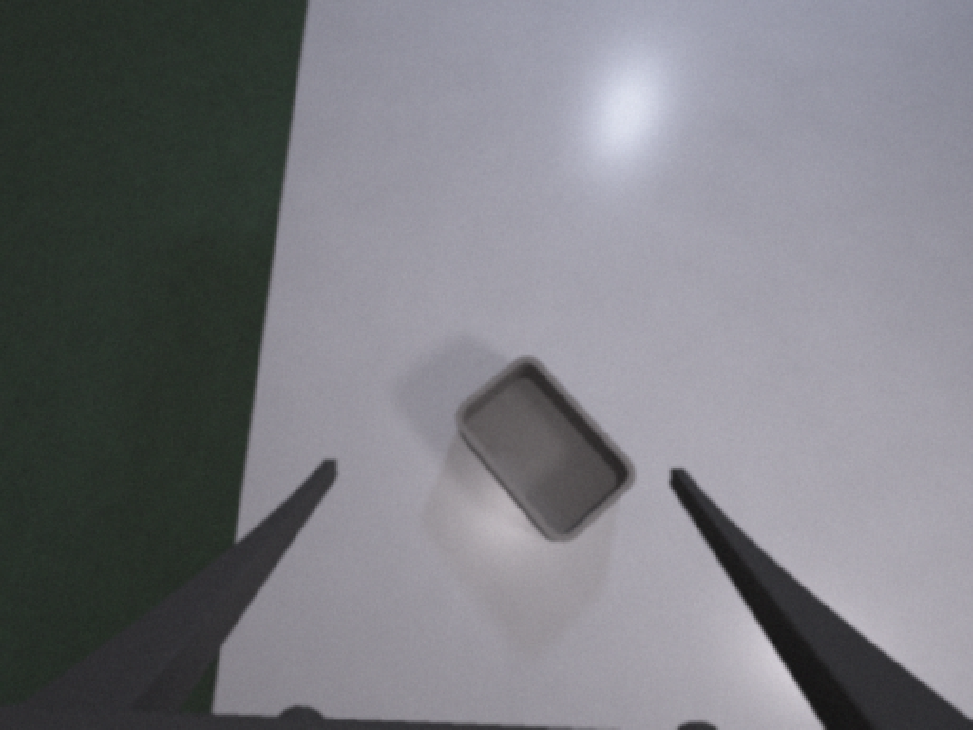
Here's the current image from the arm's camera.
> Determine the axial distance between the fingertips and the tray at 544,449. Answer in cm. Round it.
around 30 cm
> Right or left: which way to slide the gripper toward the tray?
right
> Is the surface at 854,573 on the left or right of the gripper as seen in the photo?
right
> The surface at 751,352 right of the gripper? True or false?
true
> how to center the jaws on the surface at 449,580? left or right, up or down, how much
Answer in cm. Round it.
left: 4 cm, down: 20 cm
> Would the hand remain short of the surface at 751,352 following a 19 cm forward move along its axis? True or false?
true
